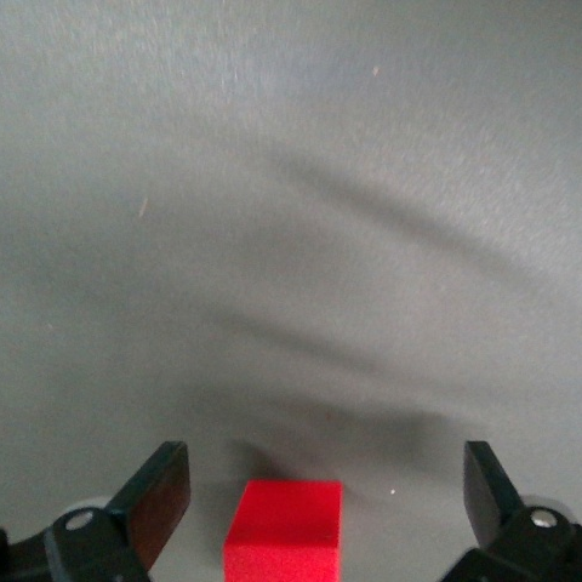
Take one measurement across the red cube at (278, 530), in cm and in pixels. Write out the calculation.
True size ≈ 3.5 cm
Opposite edges: (228, 530), (341, 530)
Size in the image = 341 − 228 = 113 px
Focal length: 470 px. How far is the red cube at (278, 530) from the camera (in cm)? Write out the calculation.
Depth = focal length × true size ÷ size in the image = 470 × 3.5 ÷ 113 = 14.6 cm
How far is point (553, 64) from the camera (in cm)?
14.9
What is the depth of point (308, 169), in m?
0.154
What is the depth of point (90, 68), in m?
0.148
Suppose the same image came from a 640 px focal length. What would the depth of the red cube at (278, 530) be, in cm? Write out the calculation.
Depth = focal length × true size ÷ size in the image = 640 × 3.5 ÷ 113 = 19.8 cm
